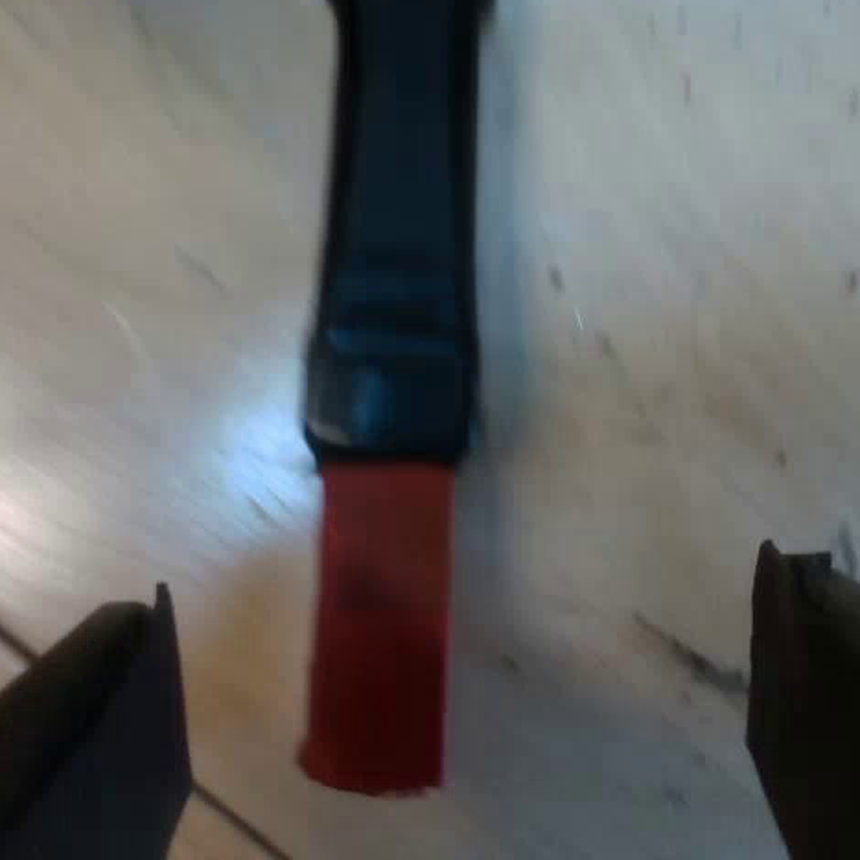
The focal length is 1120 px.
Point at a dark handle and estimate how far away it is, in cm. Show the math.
Position in the image: (395, 348)
Edge pixels: (328, 216), (471, 220)
Size in the image = sqrt((471 - 328)**2 + (220 - 216)**2) = 143 px
Actual size ~ 2.0 cm
Distance = focal length * actual size / size in the image = 1120 * 2.0 / 143 = 15.7 cm
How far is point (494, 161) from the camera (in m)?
0.182
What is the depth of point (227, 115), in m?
0.177
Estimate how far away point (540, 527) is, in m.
0.184
